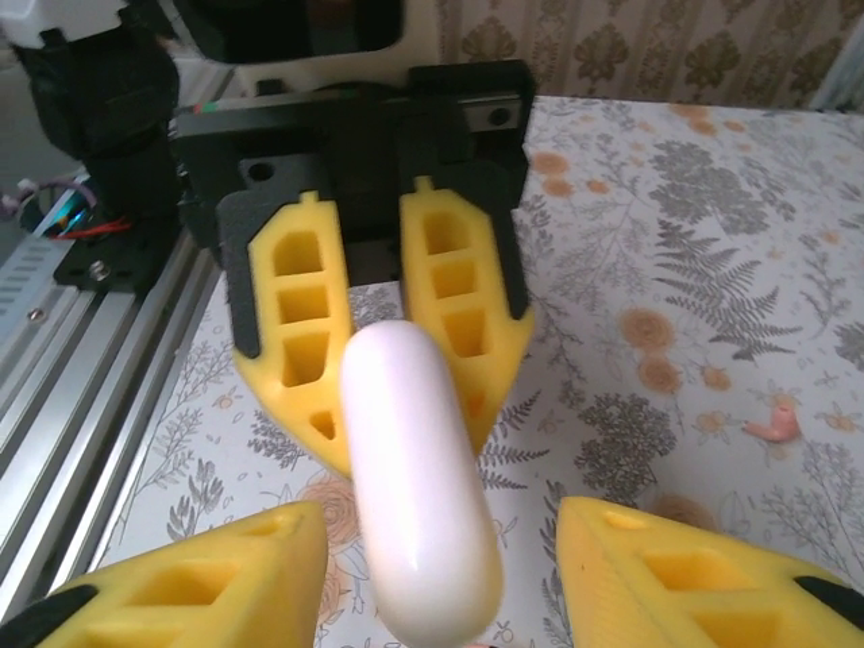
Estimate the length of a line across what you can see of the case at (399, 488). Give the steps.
Physical span ~ 2.2 cm
Endpoints: (355, 497), (479, 472)
Apparent span = sqrt((479 - 355)**2 + (497 - 472)**2) = 126 px
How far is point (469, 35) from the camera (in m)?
0.644
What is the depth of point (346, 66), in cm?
13.5
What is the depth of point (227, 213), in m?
0.117
